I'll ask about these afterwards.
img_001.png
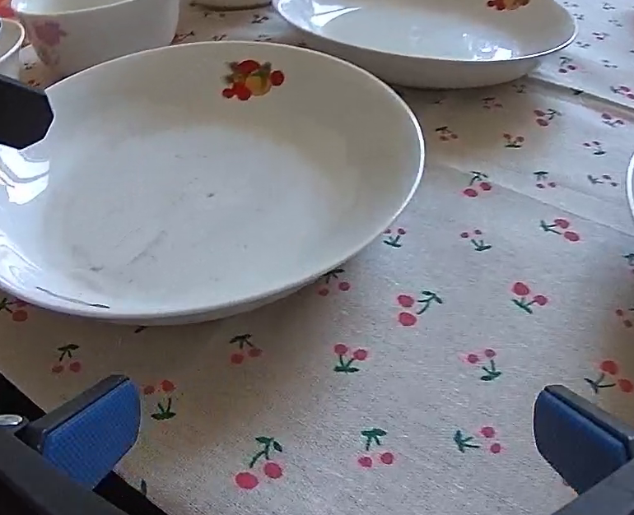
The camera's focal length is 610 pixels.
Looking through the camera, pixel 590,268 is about 219 mm away.
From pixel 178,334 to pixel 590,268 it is 154 mm.
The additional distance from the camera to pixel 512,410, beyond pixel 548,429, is 60 mm.
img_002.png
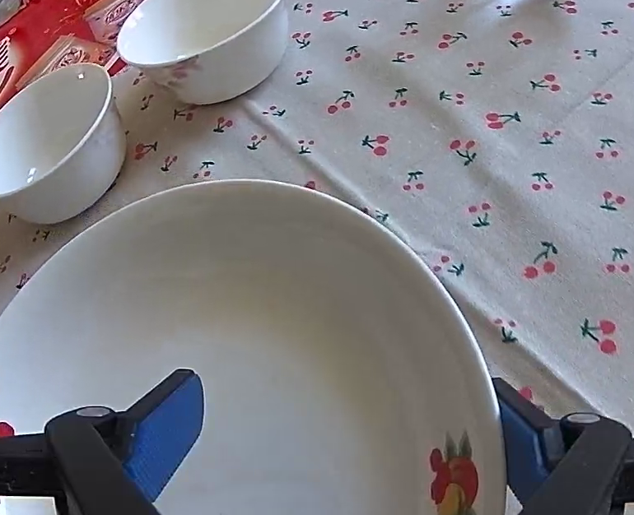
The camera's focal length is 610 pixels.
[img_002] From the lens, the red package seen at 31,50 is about 583 mm away.
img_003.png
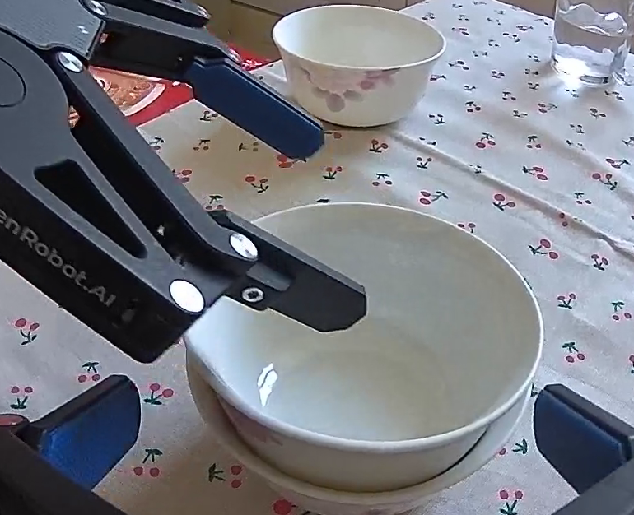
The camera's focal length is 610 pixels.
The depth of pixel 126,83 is 495 mm.
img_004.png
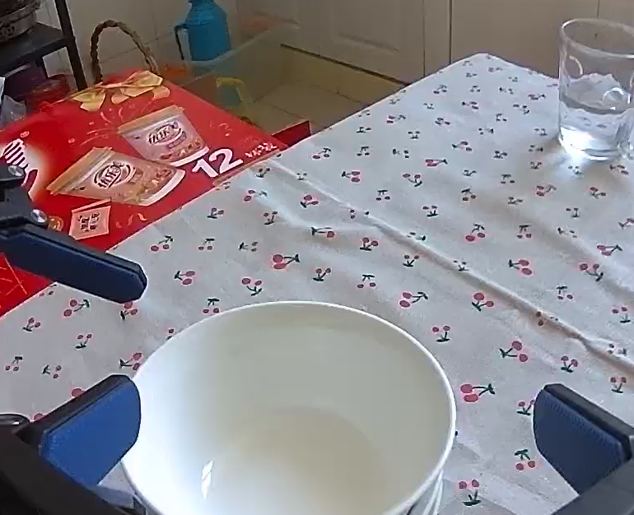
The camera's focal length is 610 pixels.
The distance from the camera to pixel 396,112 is 532 mm.
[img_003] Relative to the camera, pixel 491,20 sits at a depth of 537 mm.
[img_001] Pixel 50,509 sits 65 mm from the camera.
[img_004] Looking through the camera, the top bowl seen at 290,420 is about 235 mm away.
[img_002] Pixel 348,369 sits 149 mm from the camera.
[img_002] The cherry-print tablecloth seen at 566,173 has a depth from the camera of 267 mm.
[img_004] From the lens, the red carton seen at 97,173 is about 553 mm away.
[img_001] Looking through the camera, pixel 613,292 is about 210 mm away.
